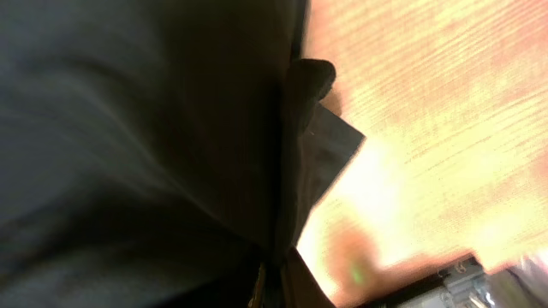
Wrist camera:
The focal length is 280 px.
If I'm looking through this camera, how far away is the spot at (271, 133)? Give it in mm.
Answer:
226 millimetres
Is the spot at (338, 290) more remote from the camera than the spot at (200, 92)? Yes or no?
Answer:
yes
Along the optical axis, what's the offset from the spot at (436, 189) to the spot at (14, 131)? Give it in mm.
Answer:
-85 millimetres
